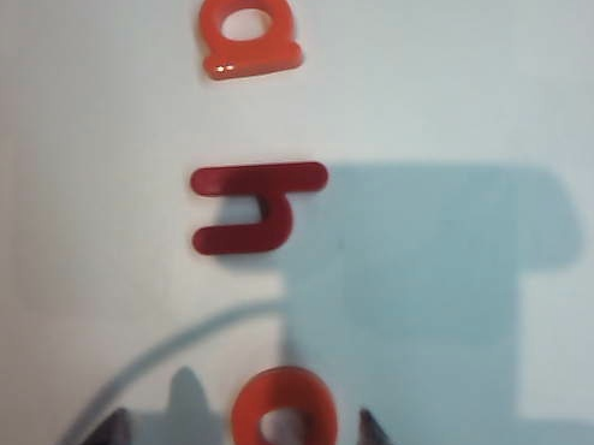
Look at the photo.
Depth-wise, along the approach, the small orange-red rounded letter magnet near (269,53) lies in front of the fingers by 0.07 m.
